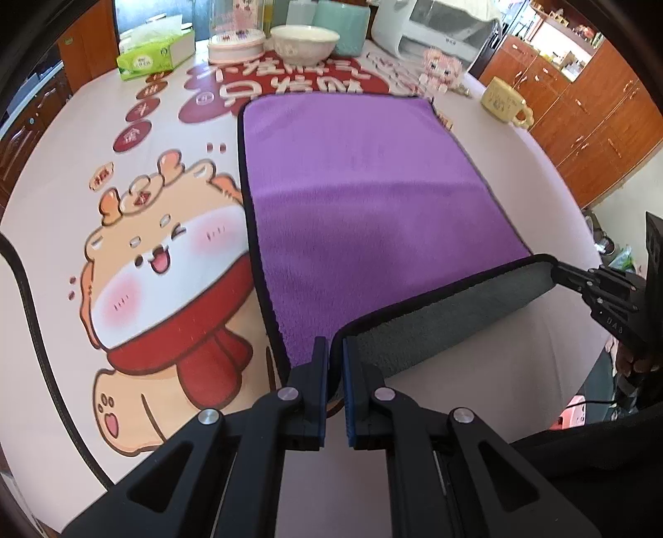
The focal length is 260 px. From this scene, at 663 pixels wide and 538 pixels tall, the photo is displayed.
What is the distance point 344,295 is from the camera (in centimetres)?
18.1

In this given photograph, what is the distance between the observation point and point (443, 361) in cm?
18.3

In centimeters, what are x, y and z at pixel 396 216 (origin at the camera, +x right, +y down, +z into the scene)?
(5.9, -5.7, 21.6)

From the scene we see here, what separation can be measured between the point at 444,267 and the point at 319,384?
16.9cm

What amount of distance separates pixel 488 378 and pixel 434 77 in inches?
20.54

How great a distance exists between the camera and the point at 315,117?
0.810ft

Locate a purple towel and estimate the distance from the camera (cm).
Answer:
(365, 186), 22.2 cm

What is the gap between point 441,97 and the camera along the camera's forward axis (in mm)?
362

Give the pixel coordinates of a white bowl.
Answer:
(305,42)

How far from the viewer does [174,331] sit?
0.152 m

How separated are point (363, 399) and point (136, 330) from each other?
0.168m

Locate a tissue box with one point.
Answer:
(153, 54)

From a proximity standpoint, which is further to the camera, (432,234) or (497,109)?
(497,109)

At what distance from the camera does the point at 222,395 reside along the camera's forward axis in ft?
0.477

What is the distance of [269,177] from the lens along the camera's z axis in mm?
205

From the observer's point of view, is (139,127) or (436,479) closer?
(436,479)

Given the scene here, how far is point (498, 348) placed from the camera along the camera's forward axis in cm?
19.7

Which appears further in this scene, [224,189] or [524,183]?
[524,183]

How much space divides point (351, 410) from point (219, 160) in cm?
23.5

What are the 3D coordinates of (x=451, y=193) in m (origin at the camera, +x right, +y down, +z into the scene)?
(0.133, -0.095, 0.246)
